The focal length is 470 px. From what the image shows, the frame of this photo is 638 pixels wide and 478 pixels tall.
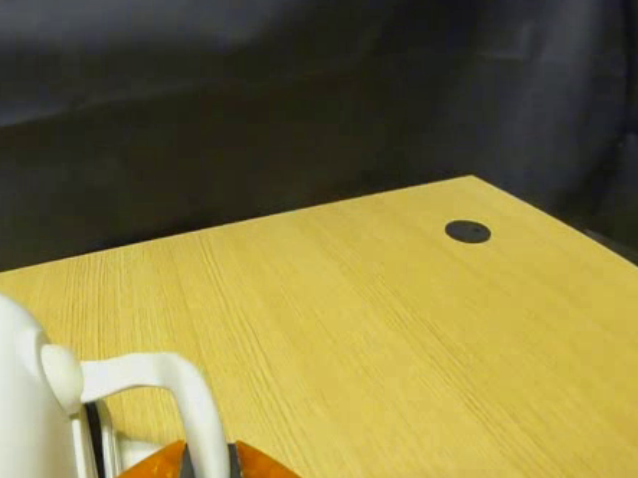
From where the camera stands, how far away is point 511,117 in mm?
643

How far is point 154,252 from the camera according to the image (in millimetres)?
470

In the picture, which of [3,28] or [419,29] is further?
[419,29]

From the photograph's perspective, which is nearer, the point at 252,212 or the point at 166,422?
the point at 166,422

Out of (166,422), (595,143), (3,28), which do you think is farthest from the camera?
(595,143)

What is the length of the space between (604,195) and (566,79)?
0.247 m

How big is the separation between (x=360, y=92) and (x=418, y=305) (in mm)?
300

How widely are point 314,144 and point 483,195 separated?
0.811 feet

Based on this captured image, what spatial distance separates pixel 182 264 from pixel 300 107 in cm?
23.9

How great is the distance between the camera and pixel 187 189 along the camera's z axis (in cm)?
48.7

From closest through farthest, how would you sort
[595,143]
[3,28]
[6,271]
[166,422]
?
[166,422]
[3,28]
[6,271]
[595,143]

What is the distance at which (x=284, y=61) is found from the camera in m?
0.465

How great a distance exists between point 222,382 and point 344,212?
0.309 meters

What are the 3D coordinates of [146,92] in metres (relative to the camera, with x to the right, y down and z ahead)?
(-0.166, -0.169, 0.413)

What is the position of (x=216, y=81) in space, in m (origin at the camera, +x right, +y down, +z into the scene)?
(-0.100, -0.188, 0.442)

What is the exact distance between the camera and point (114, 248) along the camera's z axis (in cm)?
47.8

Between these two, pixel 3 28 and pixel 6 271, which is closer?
pixel 3 28

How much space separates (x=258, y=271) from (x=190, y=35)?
0.279 meters

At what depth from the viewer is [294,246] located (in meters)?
0.480

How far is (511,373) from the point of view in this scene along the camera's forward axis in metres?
0.311

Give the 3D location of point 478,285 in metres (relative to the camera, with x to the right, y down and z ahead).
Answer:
(0.153, 0.048, 0.413)

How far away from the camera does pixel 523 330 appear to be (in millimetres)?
354

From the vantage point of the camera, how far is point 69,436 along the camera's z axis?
0.132m
